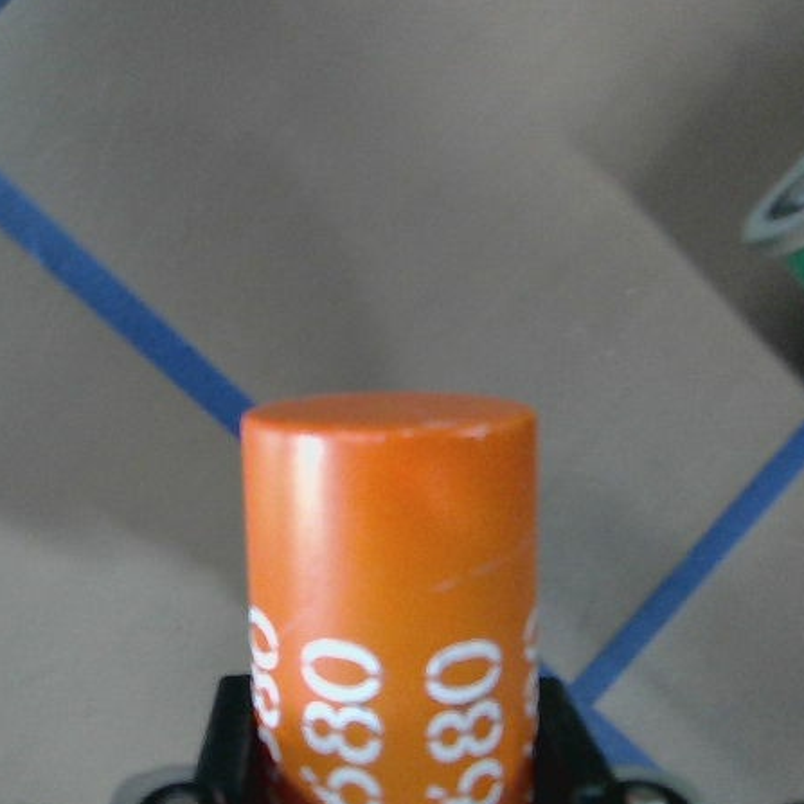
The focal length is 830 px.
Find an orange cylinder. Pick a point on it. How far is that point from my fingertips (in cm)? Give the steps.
Where the fingertips would meet: pixel (396, 716), depth ≈ 16.0 cm
Orange cylinder: pixel (389, 502), depth ≈ 11.4 cm
Forward = object depth - fingertip depth = 11.4 - 16.0 = -4.6 cm
Right of the fingertips ≈ -0.4 cm
Down from the fingertips ≈ -4.6 cm
Straight-line distance = √(forward² + right² + down²) = √((-4.6)² + (-0.4)² + (-4.6)²) = 6.5 cm
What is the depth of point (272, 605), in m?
0.128
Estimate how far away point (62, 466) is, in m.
0.211
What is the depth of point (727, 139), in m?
0.223
